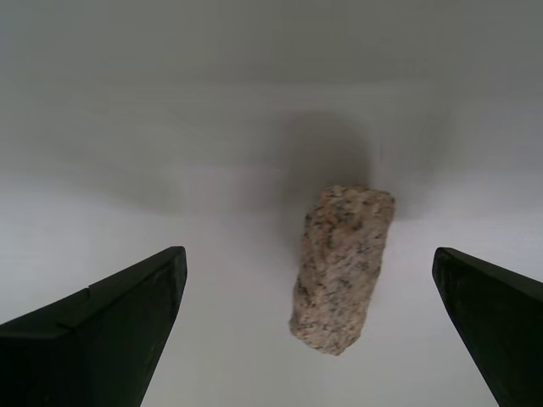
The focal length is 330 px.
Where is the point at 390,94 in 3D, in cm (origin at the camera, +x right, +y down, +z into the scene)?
(3.8, -3.8, 11.2)

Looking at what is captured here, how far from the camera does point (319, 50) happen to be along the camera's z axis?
108 mm

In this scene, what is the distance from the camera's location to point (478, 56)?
0.11m

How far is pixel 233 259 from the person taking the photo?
0.458ft

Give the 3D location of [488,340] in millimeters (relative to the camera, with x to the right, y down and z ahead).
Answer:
(52, 33, 83)

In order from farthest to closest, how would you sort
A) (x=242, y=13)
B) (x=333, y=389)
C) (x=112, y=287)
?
(x=333, y=389)
(x=242, y=13)
(x=112, y=287)

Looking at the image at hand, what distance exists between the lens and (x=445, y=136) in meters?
0.12

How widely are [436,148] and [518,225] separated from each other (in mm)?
47

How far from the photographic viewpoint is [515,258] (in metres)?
0.13

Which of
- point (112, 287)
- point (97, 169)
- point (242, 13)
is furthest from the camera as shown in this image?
point (97, 169)

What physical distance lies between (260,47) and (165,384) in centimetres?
16.5

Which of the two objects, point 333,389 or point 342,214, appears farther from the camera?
point 333,389

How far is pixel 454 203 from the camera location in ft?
0.41

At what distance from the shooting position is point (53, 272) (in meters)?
0.15

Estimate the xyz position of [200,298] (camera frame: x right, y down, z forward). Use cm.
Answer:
(-3.5, 4.1, 14.8)

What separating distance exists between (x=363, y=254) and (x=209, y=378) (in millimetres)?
117

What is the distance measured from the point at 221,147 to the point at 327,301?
0.214 feet

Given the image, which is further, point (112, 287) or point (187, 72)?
point (187, 72)

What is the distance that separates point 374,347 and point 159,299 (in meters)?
0.11

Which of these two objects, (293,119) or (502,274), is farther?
(293,119)

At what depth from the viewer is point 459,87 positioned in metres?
0.11

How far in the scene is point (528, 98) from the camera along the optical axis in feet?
0.36

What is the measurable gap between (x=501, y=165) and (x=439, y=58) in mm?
45
